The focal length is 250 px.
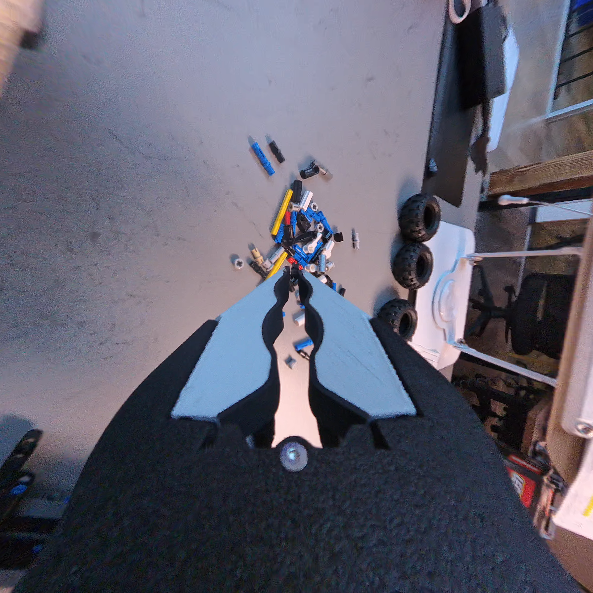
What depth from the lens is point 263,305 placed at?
10.4 centimetres

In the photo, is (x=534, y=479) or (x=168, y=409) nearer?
(x=168, y=409)

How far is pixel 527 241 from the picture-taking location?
289.5 centimetres

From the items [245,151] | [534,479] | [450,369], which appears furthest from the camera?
[450,369]

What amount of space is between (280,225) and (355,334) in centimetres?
13.6

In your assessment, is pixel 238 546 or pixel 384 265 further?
pixel 384 265

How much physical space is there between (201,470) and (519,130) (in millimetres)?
3483

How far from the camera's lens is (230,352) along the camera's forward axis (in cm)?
8.1

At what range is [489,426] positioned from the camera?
2.28 metres

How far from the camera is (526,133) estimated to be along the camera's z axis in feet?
7.98

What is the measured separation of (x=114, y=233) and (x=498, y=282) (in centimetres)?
323.3

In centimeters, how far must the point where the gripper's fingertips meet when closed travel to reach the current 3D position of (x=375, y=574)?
12.9

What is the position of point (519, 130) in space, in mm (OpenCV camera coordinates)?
(2081, -1553, 2323)

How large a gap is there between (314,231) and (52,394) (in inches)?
7.91

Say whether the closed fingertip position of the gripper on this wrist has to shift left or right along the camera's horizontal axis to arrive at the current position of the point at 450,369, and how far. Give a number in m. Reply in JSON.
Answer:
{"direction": "right", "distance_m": 0.269}

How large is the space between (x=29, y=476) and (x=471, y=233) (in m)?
0.54

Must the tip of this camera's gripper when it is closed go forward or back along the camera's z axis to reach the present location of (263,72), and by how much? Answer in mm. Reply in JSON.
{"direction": "forward", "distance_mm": 28}

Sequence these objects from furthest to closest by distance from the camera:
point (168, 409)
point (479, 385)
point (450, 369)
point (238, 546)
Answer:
point (479, 385)
point (450, 369)
point (168, 409)
point (238, 546)

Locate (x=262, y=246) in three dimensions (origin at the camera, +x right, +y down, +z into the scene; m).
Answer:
(-0.027, -0.039, 0.197)

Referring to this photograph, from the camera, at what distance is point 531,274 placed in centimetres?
177.9

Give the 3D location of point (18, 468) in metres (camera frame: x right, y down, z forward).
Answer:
(-0.136, 0.084, 0.122)

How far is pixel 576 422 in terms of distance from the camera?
0.23 metres

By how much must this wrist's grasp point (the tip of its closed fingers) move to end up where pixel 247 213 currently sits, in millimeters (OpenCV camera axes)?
(-37, -48, 34)

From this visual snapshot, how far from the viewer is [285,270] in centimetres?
14.1

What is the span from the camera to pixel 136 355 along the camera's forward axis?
0.512 ft

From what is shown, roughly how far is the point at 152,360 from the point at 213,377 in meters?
0.11
